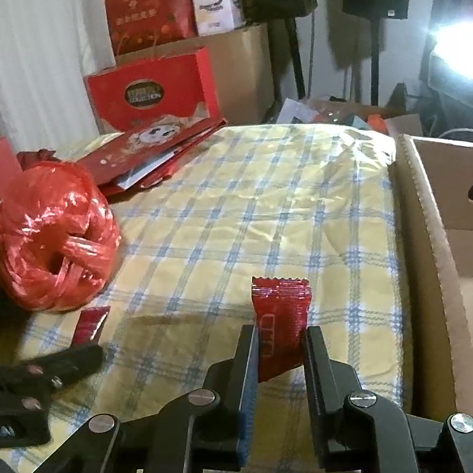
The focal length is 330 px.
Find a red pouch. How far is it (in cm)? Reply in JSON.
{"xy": [280, 300], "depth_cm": 12.7}
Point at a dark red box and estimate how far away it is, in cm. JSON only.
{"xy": [149, 10], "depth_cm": 60.2}
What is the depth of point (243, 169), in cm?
31.9
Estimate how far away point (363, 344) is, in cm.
17.2
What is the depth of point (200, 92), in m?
0.679
